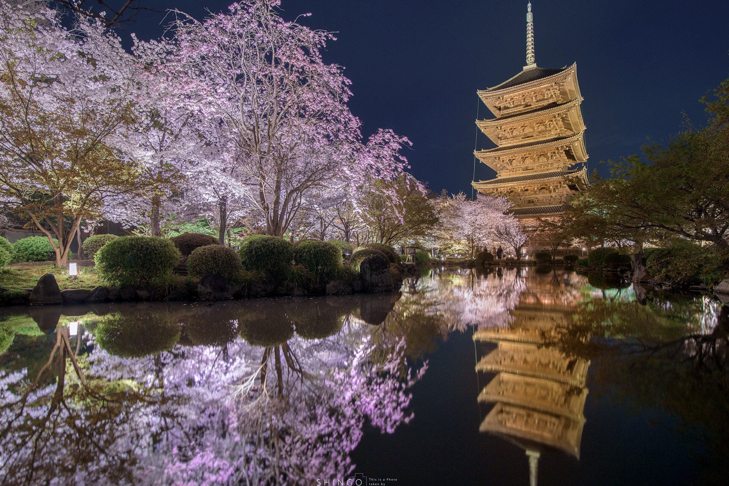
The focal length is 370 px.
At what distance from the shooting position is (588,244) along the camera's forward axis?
40.6 feet

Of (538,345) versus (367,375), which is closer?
(367,375)

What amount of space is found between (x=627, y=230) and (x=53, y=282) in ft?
50.0

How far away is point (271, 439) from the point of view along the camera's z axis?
7.73 ft

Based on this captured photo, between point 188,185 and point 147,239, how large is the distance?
625 cm

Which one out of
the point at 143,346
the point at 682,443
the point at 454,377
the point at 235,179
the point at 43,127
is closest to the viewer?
the point at 682,443

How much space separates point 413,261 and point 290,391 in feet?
80.6

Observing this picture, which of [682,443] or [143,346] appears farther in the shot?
[143,346]

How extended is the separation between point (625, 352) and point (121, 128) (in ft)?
50.7

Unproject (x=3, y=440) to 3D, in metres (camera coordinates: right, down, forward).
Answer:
(-2.33, 1.27, 2.31)

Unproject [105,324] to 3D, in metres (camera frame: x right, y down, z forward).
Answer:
(-4.49, 1.41, 6.22)

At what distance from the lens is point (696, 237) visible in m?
9.61

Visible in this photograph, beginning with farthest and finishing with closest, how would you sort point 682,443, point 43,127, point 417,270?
1. point 417,270
2. point 43,127
3. point 682,443

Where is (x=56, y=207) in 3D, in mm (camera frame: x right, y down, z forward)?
(-8156, -945, 9523)

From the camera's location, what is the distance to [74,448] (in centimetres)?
221

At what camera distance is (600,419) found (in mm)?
2700

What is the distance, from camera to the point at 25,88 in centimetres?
1099

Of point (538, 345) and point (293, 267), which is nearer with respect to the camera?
point (538, 345)

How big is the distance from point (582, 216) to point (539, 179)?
27.5 m

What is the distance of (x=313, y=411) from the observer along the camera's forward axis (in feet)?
9.09

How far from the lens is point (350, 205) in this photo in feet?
52.4

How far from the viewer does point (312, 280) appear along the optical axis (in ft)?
36.6

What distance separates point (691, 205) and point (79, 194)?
1660 cm
